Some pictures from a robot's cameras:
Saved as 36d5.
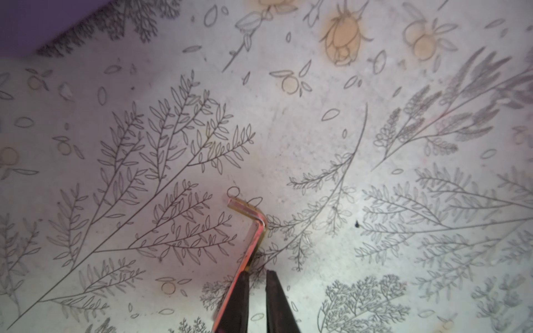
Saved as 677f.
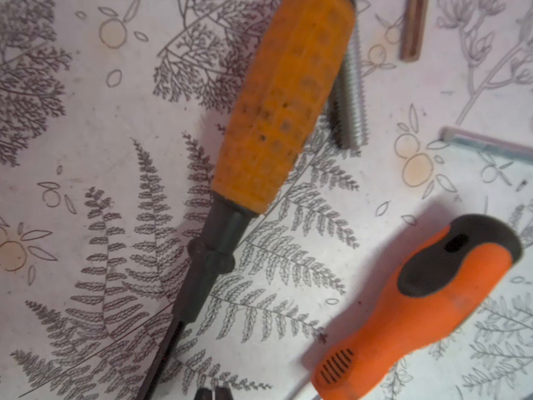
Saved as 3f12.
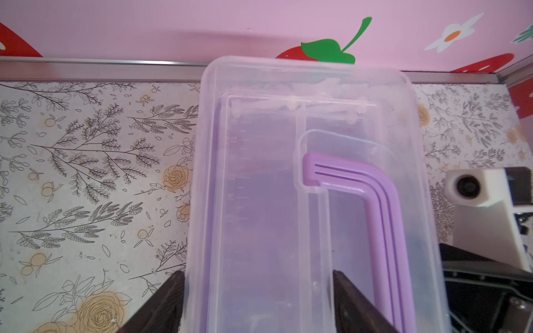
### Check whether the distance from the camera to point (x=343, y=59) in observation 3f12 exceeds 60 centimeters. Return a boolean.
False

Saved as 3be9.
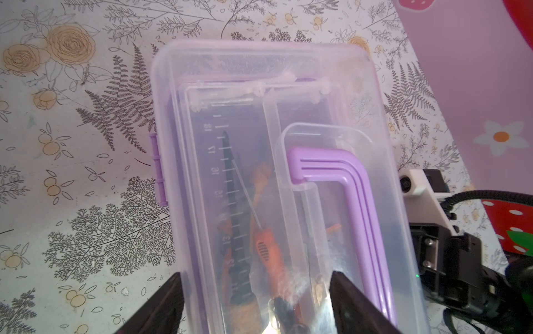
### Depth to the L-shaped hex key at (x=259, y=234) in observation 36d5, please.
9.9 centimeters.

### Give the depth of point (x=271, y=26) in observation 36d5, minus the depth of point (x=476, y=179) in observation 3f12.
-8.3 centimeters.

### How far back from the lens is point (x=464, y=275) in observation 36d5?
10.6 centimeters.

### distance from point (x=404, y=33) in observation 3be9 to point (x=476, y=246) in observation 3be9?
33.3 centimeters.

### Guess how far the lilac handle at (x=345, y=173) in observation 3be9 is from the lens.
10.9 centimeters.

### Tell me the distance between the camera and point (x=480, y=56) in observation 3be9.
31.2 centimeters.

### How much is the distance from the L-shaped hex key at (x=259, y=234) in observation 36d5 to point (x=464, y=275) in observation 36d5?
12.0 centimeters.

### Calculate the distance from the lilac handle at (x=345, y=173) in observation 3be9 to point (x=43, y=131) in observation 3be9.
26.4 centimeters.

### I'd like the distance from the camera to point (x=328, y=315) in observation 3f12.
13.4 centimeters.

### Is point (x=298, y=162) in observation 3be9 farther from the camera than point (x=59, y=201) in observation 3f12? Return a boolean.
False

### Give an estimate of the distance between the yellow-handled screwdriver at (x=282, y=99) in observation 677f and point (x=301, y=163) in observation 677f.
3.3 centimeters.

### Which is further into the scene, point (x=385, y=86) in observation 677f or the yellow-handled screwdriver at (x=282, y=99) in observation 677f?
Point (x=385, y=86) in observation 677f.

